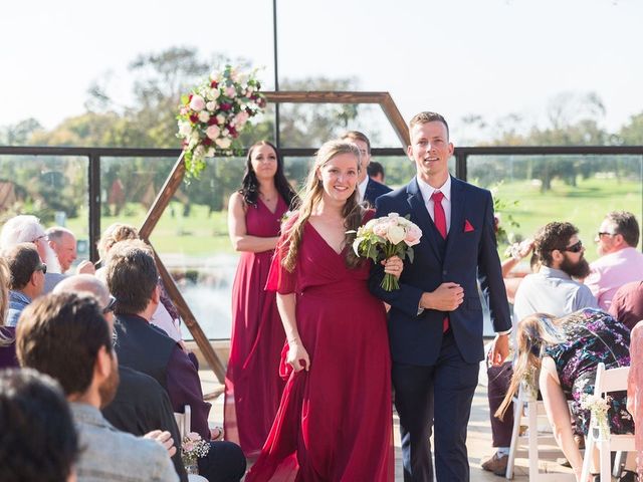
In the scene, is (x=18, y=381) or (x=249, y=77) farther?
(x=249, y=77)

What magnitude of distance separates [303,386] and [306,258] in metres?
0.63

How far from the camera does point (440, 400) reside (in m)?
4.86

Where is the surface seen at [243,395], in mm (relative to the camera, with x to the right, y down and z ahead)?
(-510, 1010, 6980)

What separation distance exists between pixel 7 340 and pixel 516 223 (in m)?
6.23

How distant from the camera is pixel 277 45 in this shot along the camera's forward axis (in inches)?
379

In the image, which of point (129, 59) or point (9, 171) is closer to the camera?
point (9, 171)

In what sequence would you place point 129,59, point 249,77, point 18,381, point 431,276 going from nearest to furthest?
1. point 18,381
2. point 431,276
3. point 249,77
4. point 129,59

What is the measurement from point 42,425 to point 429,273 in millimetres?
3198

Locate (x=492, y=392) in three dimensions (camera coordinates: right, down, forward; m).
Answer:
(1.06, 0.93, 6.59)

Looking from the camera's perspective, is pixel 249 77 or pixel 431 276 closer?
pixel 431 276

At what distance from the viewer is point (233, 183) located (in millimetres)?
10086

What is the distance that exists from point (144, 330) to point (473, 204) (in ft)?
5.58

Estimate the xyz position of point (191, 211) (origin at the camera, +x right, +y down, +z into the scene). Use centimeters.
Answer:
(-123, -28, 1007)

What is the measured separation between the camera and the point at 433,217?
495cm

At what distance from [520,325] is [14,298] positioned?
8.48 feet

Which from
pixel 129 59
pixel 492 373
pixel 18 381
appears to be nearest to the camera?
pixel 18 381

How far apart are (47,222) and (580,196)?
5.23 m

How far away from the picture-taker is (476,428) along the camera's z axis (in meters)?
7.63

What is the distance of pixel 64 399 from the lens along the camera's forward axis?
1.94 m

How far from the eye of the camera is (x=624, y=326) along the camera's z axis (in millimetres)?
5574

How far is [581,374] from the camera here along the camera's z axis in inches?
213

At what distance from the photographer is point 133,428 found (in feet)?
11.0
